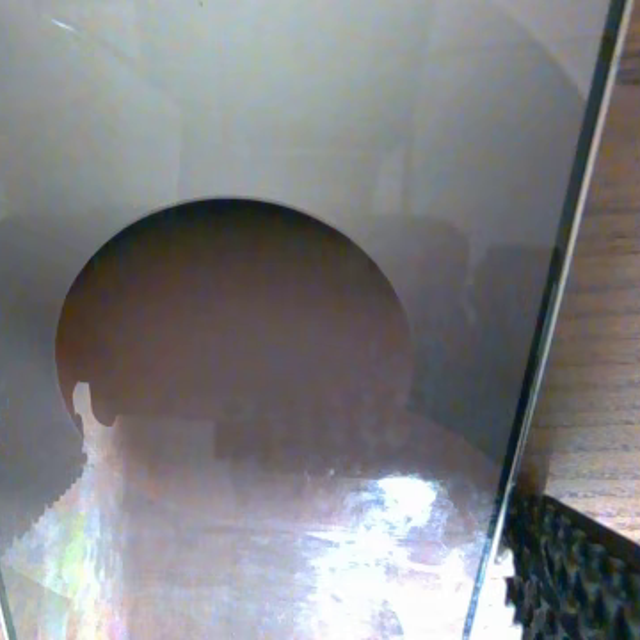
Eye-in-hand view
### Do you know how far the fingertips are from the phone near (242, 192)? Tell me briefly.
5.6 cm in a straight line.

